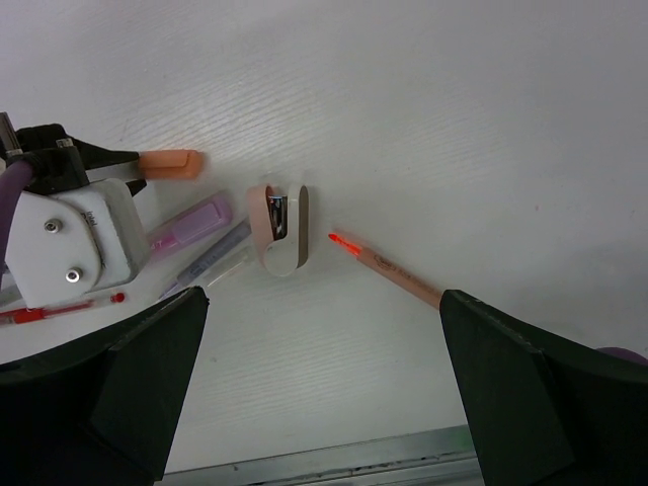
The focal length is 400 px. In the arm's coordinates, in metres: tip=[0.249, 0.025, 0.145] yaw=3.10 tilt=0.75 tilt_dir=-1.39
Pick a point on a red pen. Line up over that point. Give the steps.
Red pen: at (21, 316)
Where the gripper would land: (364, 245)
Error right in the image ≈ -0.309 m
Error up in the image ≈ -0.070 m
Image right, in the arm's axes = (cos(yaw), sin(yaw)) = (cos(3.10), sin(3.10)) = (-0.999, 0.042)
Image up, in the arm's axes = (-sin(yaw), cos(yaw)) = (-0.042, -0.999)
Move = error right × image right + error up × image up = -0.309 × (-0.999, 0.042) + (-0.070) × (-0.042, -0.999) = (0.312, 0.057) m
New position = tip + move = (0.249, 0.025) + (0.312, 0.057) = (0.561, 0.082) m
Distance to move = √(0.312² + 0.057²) = 0.317 m
Lined up to begin with (within 0.02 m)? 0.317 ≥ 0.02, so no
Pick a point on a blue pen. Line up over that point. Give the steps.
Blue pen: at (241, 230)
Where the gripper would land: (364, 245)
Error right in the image ≈ -0.092 m
Error up in the image ≈ 0.010 m
Image right, in the arm's axes = (cos(yaw), sin(yaw)) = (cos(3.10), sin(3.10)) = (-0.999, 0.042)
Image up, in the arm's axes = (-sin(yaw), cos(yaw)) = (-0.042, -0.999)
Move = error right × image right + error up × image up = -0.092 × (-0.999, 0.042) + 0.010 × (-0.042, -0.999) = (0.091, -0.014) m
New position = tip + move = (0.249, 0.025) + (0.091, -0.014) = (0.340, 0.011) m
Distance to move = √(0.091² + (-0.014)²) = 0.092 m
Lined up to begin with (within 0.02 m)? 0.092 ≥ 0.02, so no
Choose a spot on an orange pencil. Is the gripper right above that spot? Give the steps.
Orange pencil: at (368, 257)
Where the gripper would land: (364, 245)
Error right in the image ≈ 0.003 m
Error up in the image ≈ -0.008 m
Image right, in the arm's axes = (cos(yaw), sin(yaw)) = (cos(3.10), sin(3.10)) = (-0.999, 0.042)
Image up, in the arm's axes = (-sin(yaw), cos(yaw)) = (-0.042, -0.999)
Move = error right × image right + error up × image up = 0.003 × (-0.999, 0.042) + (-0.008) × (-0.042, -0.999) = (-0.003, 0.008) m
New position = tip + move = (0.249, 0.025) + (-0.003, 0.008) = (0.246, 0.033) m
Distance to move = √((-0.003)² + 0.008²) = 0.009 m
Lined up (within 0.02 m)? 0.009 < 0.02, so yes
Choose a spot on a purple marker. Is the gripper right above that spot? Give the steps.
Purple marker: at (210, 215)
Where the gripper would land: (364, 245)
Error right in the image ≈ -0.113 m
Error up in the image ≈ 0.022 m
Image right, in the arm's axes = (cos(yaw), sin(yaw)) = (cos(3.10), sin(3.10)) = (-0.999, 0.042)
Image up, in the arm's axes = (-sin(yaw), cos(yaw)) = (-0.042, -0.999)
Move = error right × image right + error up × image up = -0.113 × (-0.999, 0.042) + 0.022 × (-0.042, -0.999) = (0.112, -0.027) m
New position = tip + move = (0.249, 0.025) + (0.112, -0.027) = (0.361, -0.002) m
Distance to move = √(0.112² + (-0.027)²) = 0.115 m
Lined up (within 0.02 m)? 0.115 ≥ 0.02, so no
